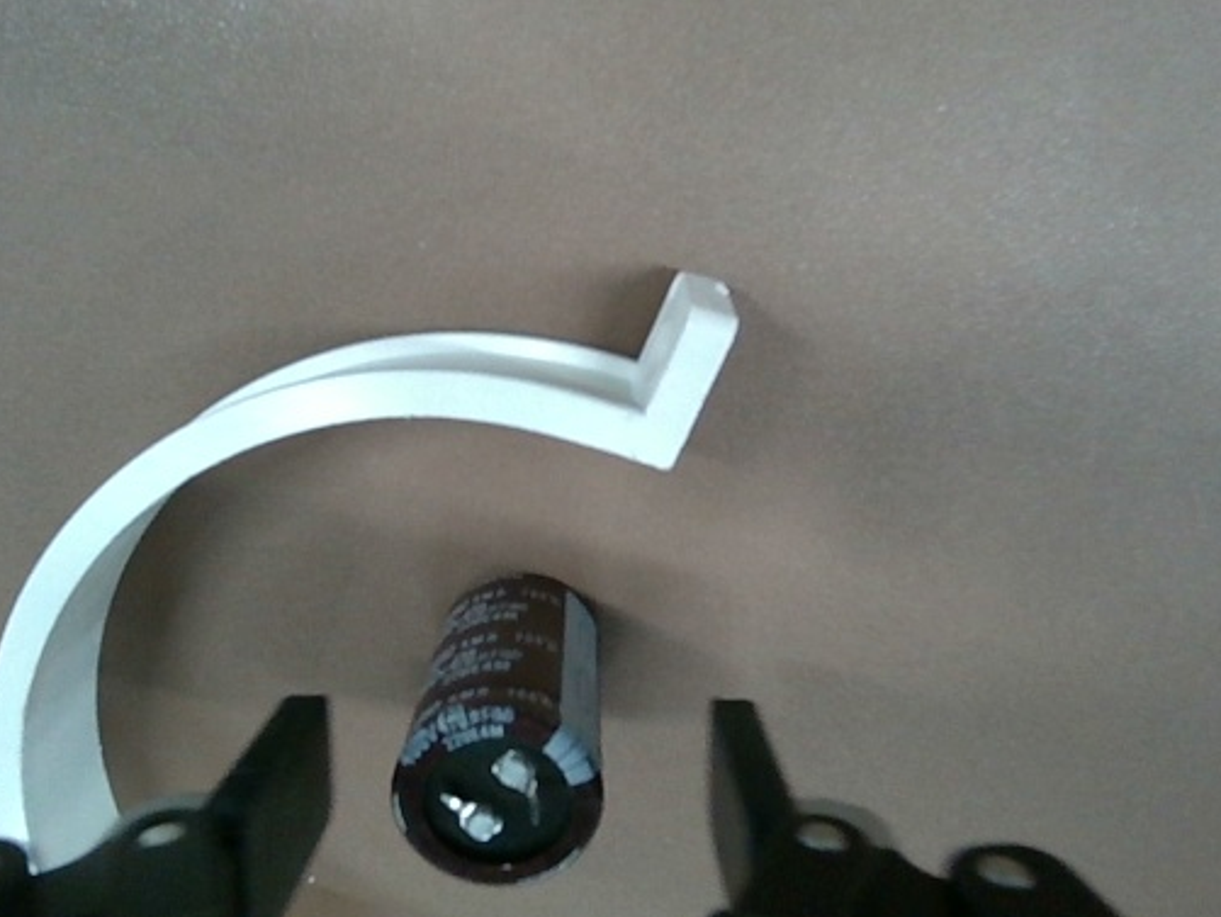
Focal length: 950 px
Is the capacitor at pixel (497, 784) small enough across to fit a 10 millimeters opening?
No.
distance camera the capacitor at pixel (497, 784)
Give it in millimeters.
129 millimeters.
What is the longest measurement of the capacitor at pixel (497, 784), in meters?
0.049 meters.
